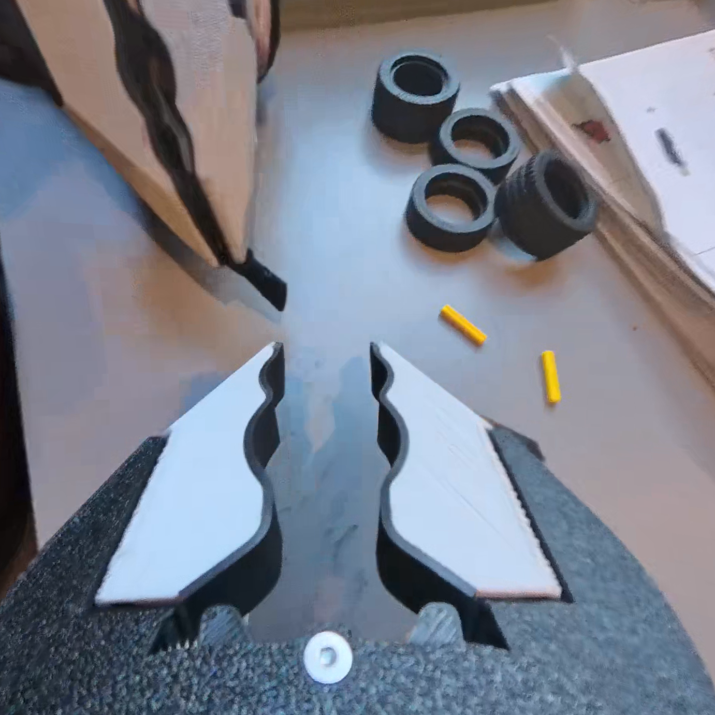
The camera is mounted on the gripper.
How much more depth does pixel [27, 225] have than pixel [434, 426]? Answer: 93 mm
How much depth separates pixel [303, 553] from pixel [418, 195]? Answer: 59 mm
Need the farther of pixel [26, 517] and pixel [624, 568] from the camera. Answer: Pixel [26, 517]
depth of pixel [699, 550] Answer: 166 mm
I want to know how far pixel [624, 568] is from pixel [26, 517]. Answer: 204 mm
